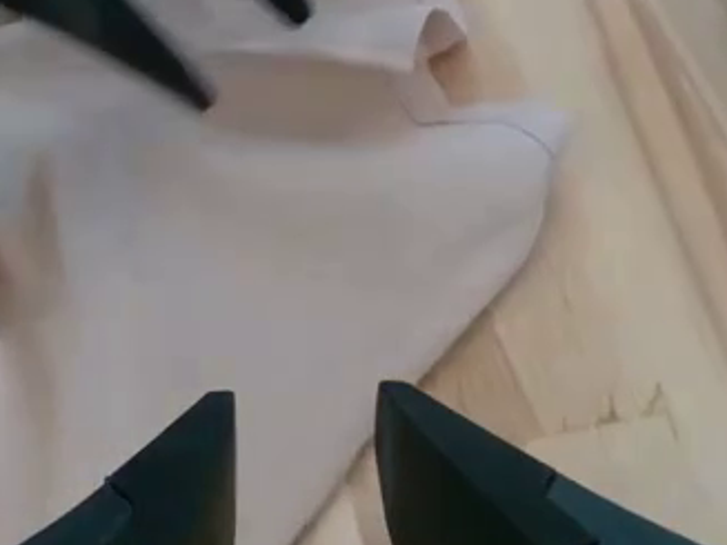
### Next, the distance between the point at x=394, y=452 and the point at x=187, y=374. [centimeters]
13

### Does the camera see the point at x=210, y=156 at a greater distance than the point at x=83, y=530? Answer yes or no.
yes

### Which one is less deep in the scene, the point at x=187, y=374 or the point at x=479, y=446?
point at x=479, y=446

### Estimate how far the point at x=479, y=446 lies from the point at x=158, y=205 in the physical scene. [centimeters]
18

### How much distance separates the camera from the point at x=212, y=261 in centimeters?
23

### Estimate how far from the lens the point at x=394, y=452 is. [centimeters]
10

